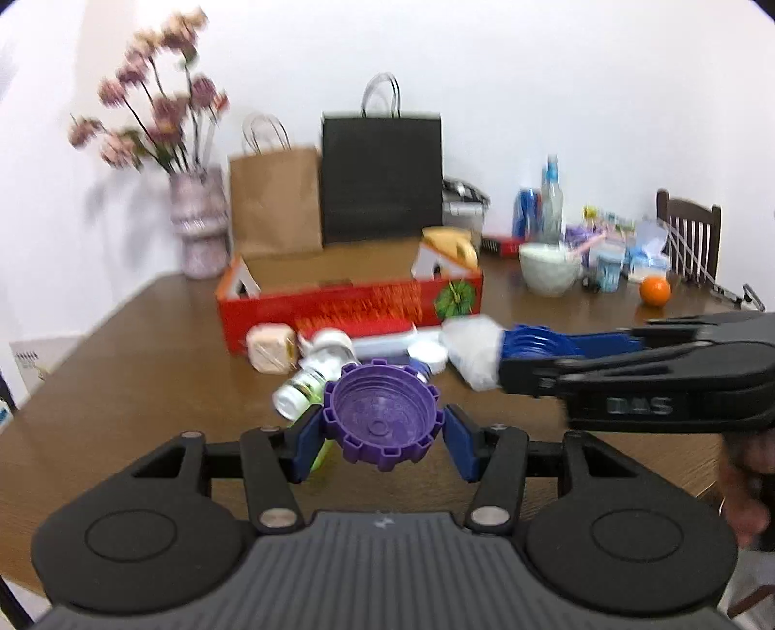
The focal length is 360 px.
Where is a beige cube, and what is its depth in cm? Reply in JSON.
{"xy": [269, 347], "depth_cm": 35.4}
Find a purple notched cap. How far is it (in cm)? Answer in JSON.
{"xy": [383, 417], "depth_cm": 15.2}
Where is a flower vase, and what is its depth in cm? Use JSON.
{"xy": [201, 228], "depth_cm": 66.4}
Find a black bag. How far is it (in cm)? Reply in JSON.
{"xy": [383, 180], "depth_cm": 70.4}
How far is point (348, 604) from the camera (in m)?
0.039
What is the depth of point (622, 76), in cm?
74.9
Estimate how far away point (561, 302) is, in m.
0.556
